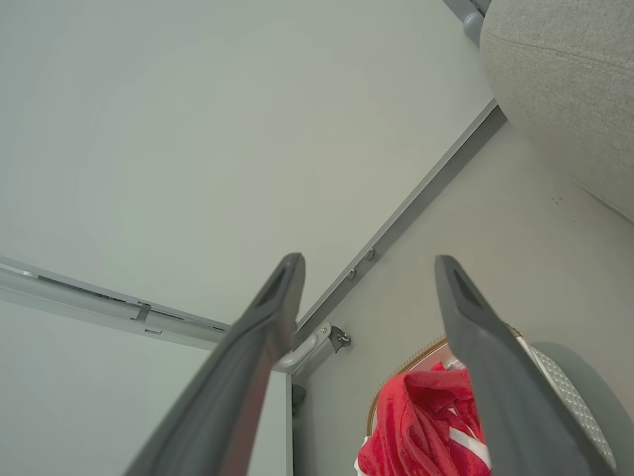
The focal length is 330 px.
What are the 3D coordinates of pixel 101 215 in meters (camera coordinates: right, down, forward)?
(-0.462, -0.048, 0.753)

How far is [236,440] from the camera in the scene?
65mm

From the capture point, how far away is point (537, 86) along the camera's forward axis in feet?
0.884

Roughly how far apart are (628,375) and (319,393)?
735 millimetres

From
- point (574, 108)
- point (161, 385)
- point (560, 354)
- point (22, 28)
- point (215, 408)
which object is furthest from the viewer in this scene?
point (161, 385)

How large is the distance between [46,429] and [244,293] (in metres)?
0.469

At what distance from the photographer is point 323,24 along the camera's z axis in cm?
56.7

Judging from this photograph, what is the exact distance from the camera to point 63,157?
26.30 inches

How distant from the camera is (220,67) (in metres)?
0.597

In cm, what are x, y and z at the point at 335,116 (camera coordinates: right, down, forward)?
(3.9, -24.8, 66.2)

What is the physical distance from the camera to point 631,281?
1.246ft

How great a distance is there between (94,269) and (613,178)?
990 millimetres

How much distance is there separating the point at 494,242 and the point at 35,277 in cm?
102.2

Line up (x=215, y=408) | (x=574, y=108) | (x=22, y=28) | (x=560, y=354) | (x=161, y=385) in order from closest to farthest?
(x=215, y=408) < (x=574, y=108) < (x=560, y=354) < (x=22, y=28) < (x=161, y=385)

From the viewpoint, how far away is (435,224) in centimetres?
77.1

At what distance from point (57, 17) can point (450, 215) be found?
0.804 meters

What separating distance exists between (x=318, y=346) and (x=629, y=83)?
838 mm

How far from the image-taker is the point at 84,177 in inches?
27.44

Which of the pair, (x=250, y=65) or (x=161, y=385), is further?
(x=161, y=385)

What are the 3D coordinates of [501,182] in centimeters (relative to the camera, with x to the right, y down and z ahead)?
(38.7, -11.6, 64.1)

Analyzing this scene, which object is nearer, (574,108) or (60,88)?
(574,108)

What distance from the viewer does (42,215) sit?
0.740 metres

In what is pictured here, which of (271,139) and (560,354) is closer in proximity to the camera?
(560,354)
